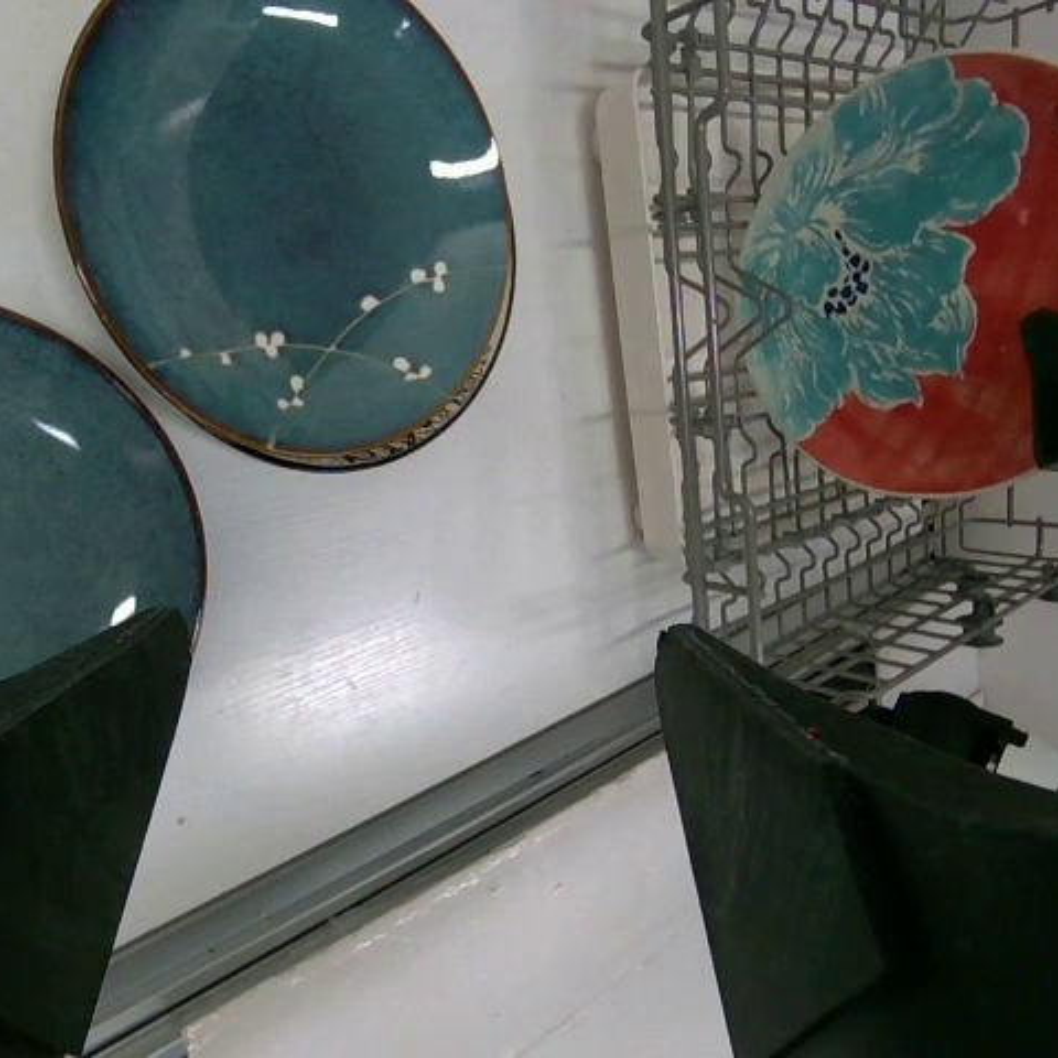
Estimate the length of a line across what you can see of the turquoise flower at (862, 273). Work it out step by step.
Real span ≈ 18.7 cm
Opposite edges: (820, 422), (924, 60)
Apparent span = √((924 − 820)² + (422 − 60)²) = 377 px
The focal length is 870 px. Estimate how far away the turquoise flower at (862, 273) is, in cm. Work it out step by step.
Distance from the camera = focal length × real span ÷ apparent span = 870 × 18.7 ÷ 377 = 43.2 cm
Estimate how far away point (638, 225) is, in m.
0.481
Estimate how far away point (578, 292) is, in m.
0.514
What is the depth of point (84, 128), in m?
0.316
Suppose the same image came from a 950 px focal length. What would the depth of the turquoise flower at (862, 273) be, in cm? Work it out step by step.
Distance from the camera = focal length × real span ÷ apparent span = 950 × 18.7 ÷ 377 = 47.1 cm
